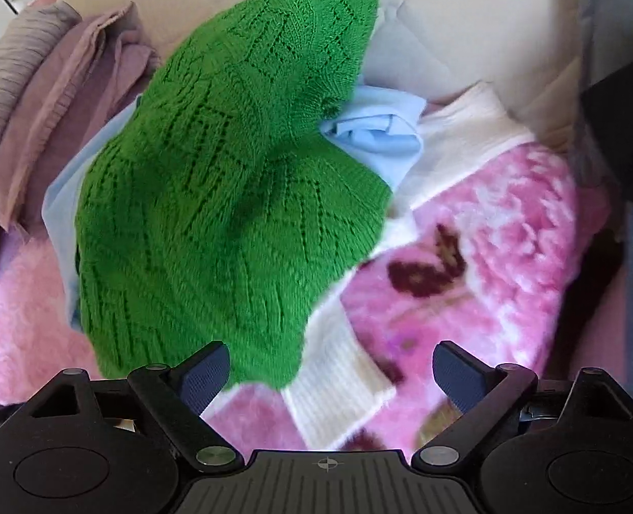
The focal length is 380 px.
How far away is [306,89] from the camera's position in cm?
27.0

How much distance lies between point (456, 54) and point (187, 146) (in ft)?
0.811

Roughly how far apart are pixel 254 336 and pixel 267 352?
0.047 ft

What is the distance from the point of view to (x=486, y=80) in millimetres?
299

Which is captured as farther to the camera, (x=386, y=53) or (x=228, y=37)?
(x=386, y=53)

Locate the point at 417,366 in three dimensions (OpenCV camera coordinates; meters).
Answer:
(0.070, 0.077, 0.253)

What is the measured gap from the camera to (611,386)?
69 millimetres

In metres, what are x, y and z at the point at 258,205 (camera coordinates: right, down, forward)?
(-0.039, -0.035, 0.252)

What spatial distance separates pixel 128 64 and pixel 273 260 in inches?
21.75

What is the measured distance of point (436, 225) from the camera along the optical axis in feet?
0.966

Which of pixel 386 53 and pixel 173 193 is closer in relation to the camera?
pixel 173 193

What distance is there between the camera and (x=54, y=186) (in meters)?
0.308

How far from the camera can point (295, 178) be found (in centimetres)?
25.7

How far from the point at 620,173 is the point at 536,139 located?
142mm

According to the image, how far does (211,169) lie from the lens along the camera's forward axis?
23.3cm

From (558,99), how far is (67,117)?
28.41 inches

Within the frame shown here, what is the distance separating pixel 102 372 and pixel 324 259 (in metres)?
0.197

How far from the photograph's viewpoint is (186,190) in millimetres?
236

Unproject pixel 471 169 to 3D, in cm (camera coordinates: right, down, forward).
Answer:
(13.2, -7.5, 30.2)

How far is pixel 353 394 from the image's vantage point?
0.253m

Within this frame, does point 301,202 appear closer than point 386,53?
Yes
